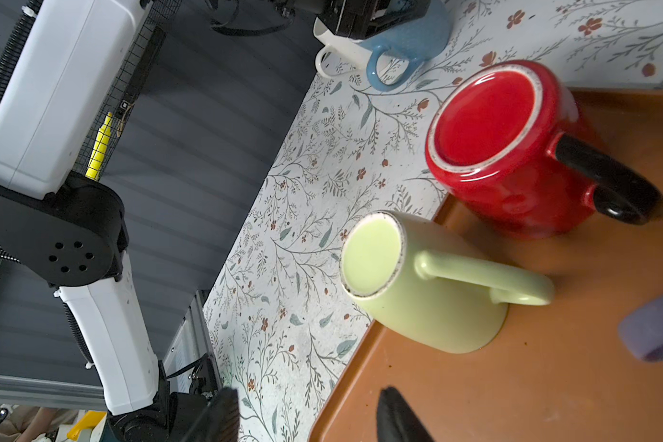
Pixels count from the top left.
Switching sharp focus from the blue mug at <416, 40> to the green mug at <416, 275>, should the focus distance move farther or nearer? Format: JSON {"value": "nearer"}
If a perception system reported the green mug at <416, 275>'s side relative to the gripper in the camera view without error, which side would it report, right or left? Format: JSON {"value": "right"}
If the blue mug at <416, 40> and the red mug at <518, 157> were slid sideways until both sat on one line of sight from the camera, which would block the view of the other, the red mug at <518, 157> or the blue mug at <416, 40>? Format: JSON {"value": "the red mug"}
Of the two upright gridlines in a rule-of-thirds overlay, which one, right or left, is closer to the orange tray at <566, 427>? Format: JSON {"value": "right"}
